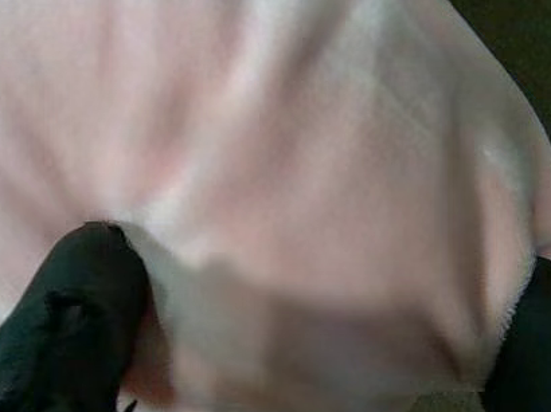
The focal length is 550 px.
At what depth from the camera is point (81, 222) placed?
93 millimetres

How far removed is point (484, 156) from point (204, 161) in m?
0.042

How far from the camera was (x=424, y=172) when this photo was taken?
79 mm

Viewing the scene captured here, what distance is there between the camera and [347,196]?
7.6cm

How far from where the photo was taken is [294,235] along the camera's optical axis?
7.9 cm

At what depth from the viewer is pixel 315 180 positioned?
7.6 centimetres

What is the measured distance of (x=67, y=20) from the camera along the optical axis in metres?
0.081

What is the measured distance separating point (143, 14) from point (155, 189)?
0.026m

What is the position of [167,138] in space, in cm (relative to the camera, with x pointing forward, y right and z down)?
(8.3, -1.7, -1.0)

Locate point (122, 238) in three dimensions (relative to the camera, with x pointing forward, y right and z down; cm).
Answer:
(8.6, -2.4, 0.5)

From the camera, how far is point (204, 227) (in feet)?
0.273

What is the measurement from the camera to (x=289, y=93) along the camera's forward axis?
77 mm

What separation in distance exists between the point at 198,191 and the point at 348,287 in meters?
0.027

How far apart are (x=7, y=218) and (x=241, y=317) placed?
0.045 m

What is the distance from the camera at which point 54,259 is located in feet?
0.261

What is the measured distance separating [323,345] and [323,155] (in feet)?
0.099

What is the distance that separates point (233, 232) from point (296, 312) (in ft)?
0.053

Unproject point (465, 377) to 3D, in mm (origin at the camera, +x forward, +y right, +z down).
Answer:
(84, 30, 27)
